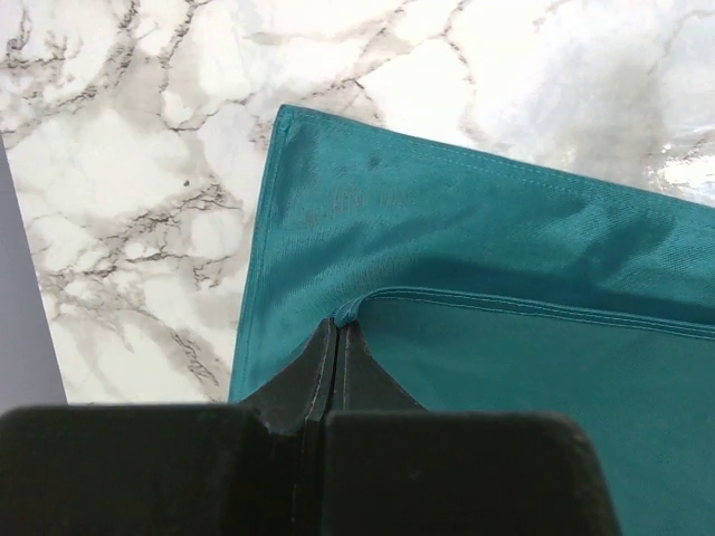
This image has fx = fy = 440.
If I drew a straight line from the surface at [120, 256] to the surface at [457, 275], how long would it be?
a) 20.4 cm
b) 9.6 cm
a

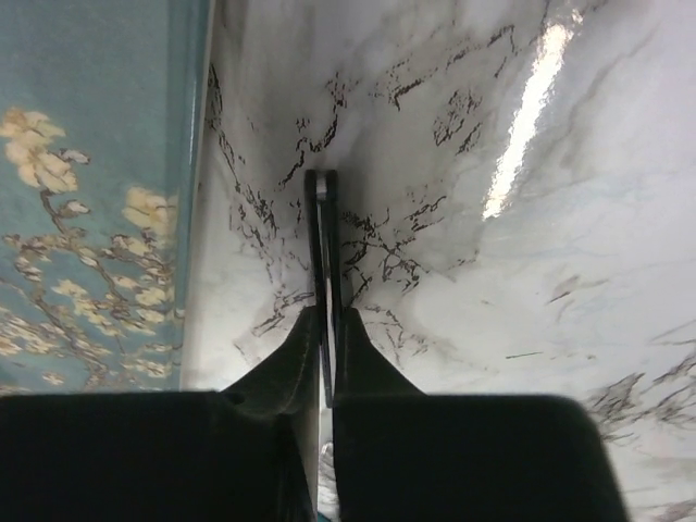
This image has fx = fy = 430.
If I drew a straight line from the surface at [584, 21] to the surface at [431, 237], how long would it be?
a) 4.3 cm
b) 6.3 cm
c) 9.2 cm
b

